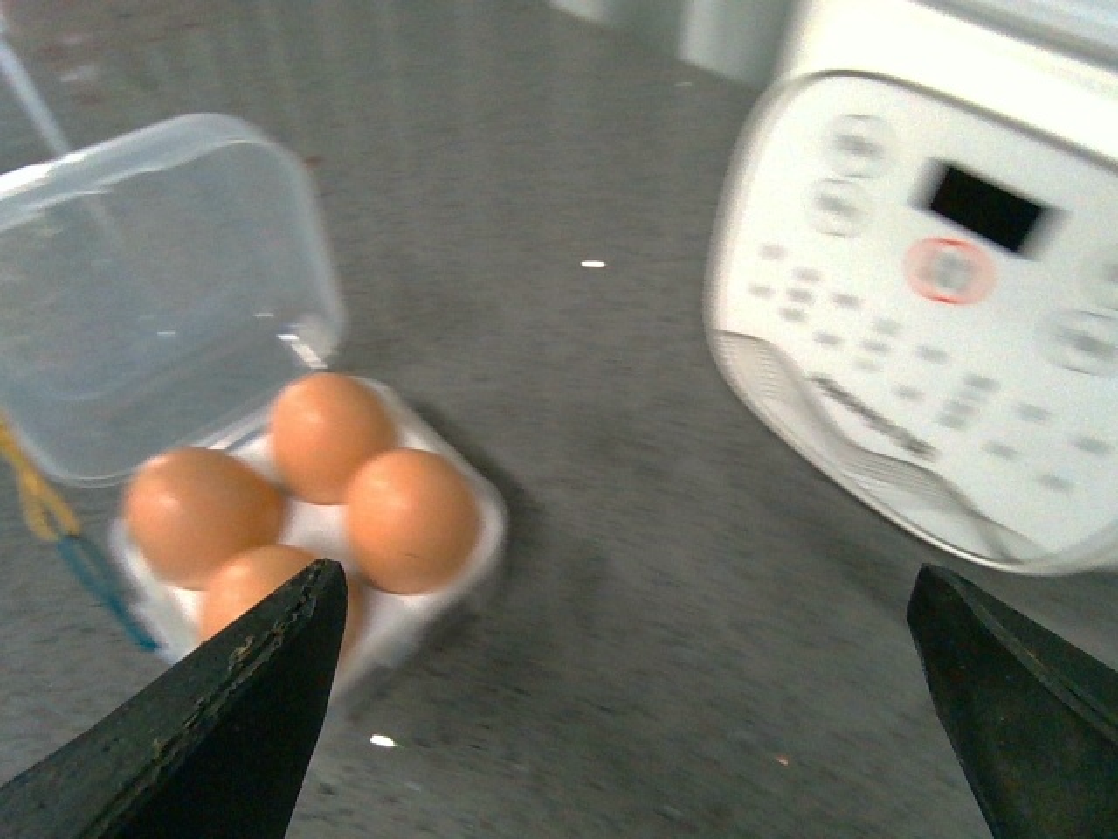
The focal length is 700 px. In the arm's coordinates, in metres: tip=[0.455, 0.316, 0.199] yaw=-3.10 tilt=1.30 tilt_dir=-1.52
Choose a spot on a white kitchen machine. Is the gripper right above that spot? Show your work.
White kitchen machine: pixel (914, 278)
Spot straight below the gripper: below the picture
Gap right in the picture: about 0.089 m
Gap up in the picture: about 0.111 m
Picture right, in the arm's axes = (cos(yaw), sin(yaw)) = (cos(-3.10), sin(-3.10)) = (-0.999, -0.042)
Picture up, in the arm's axes = (-sin(yaw), cos(yaw)) = (0.042, -0.999)
Move = gap right * picture right + gap up * picture up = 0.089 * (-0.999, -0.042) + 0.111 * (0.042, -0.999) = (-0.084, -0.115) m
Target = tip + move = (0.455, 0.316) + (-0.084, -0.115) = (0.371, 0.201) m
Length of the move = sqrt((-0.084)^2 + (-0.115)^2) = 0.142 m
Lined up (within 0.02 m)? 0.142 >= 0.02, so no
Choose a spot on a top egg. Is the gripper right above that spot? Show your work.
Top egg: pixel (332, 423)
Spot straight below the gripper: below the picture
Gap right in the picture: about -0.085 m
Gap up in the picture: about 0.107 m
Picture right, in the arm's axes = (cos(yaw), sin(yaw)) = (cos(-3.10), sin(-3.10)) = (-0.999, -0.042)
Picture up, in the arm's axes = (-sin(yaw), cos(yaw)) = (0.042, -0.999)
Move = gap right * picture right + gap up * picture up = -0.085 * (-0.999, -0.042) + 0.107 * (0.042, -0.999) = (0.089, -0.103) m
Target = tip + move = (0.455, 0.316) + (0.089, -0.103) = (0.544, 0.213) m
Length of the move = sqrt(0.089^2 + (-0.103)^2) = 0.136 m
Lined up (within 0.02 m)? 0.136 >= 0.02, so no
